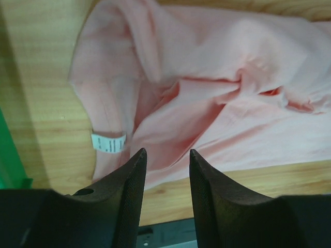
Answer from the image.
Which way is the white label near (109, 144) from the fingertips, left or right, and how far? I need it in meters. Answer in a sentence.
Taken left-right from the claw, the white label near (109, 144) is located 0.060 m left.
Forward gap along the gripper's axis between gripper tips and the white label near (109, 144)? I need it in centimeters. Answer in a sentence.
The white label near (109, 144) lies ahead of the gripper tips, along the gripper axis, by 3.8 cm.
